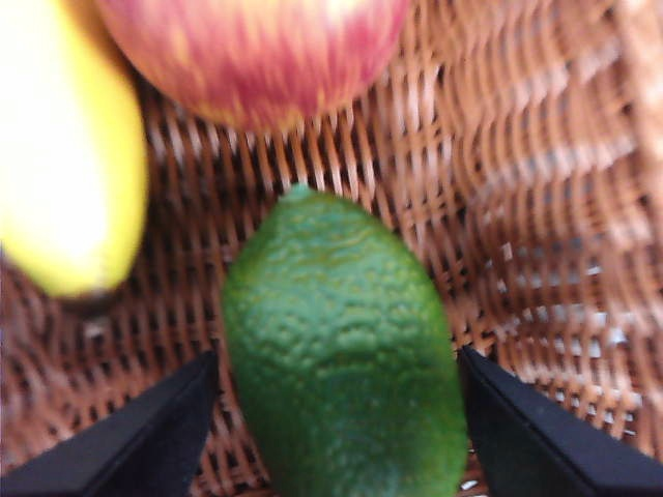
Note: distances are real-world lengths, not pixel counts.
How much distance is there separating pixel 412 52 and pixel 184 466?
13.3 centimetres

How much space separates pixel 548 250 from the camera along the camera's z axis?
0.127 meters

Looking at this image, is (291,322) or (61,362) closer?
(291,322)

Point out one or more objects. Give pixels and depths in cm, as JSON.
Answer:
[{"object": "banana", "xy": [67, 156], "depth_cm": 10.3}, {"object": "avocado", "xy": [342, 346], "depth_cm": 9.5}, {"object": "basket", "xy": [539, 208], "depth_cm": 12.7}, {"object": "red apple", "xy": [253, 53], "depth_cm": 8.8}]

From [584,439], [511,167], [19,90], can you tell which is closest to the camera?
[584,439]

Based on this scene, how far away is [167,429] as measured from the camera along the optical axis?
93mm

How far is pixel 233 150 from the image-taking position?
0.480 ft

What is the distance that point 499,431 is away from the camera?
0.096 m

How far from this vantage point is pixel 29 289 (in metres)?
0.135

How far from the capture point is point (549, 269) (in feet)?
0.420

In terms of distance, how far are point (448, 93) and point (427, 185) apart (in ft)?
0.096

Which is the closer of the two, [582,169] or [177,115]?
[582,169]

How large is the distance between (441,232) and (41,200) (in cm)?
10.9

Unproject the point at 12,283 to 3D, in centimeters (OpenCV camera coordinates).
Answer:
(-9.0, 0.9, 13.1)

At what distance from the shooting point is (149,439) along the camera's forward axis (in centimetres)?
8.6

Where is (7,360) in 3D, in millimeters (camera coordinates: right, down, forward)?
(-89, 30, 126)

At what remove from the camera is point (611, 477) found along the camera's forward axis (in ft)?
0.225

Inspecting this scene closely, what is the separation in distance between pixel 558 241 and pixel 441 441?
2.39 inches
